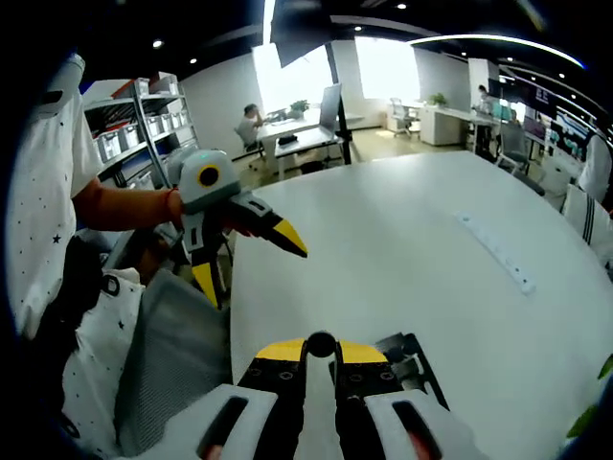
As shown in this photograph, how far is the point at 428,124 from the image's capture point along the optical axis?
2.804m

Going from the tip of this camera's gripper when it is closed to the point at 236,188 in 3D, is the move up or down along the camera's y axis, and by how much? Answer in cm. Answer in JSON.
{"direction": "up", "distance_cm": 13.2}

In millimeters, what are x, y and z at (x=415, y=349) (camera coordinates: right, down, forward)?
(118, 125, 197)

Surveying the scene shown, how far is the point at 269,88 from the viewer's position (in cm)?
308.5

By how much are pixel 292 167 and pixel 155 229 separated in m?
1.867

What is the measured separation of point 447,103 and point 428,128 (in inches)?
42.36

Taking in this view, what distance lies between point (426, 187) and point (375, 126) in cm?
453.7

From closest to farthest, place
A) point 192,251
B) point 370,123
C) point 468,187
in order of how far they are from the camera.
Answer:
point 192,251, point 468,187, point 370,123

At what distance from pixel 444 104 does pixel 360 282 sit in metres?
4.409

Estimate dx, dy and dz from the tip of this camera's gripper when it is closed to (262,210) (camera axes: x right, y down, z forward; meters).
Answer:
(-0.071, -0.103, 0.121)

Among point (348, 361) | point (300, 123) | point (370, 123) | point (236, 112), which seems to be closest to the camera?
point (348, 361)

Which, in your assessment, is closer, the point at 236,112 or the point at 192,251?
the point at 192,251

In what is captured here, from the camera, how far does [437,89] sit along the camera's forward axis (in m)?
3.241

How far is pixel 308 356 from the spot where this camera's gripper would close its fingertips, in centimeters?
18.5

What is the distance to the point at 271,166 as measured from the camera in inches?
108.13

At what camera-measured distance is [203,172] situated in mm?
191

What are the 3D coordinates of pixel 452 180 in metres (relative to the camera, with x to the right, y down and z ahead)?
(0.494, -0.228, 0.590)

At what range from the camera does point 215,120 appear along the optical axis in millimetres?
3259

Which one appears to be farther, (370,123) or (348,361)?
(370,123)

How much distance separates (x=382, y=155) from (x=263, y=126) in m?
1.831

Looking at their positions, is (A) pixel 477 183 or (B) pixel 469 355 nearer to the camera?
(B) pixel 469 355

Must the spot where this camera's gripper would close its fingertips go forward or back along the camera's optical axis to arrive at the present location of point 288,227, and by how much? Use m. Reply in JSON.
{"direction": "forward", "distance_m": 0.132}

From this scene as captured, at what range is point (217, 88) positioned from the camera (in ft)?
9.310

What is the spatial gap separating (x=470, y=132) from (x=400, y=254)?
425.4 cm

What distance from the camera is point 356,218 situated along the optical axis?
50.2 centimetres

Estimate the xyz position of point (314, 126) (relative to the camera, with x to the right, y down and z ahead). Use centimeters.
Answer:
(-1.4, -124.3, 189.4)

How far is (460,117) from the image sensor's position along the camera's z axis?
6.979ft
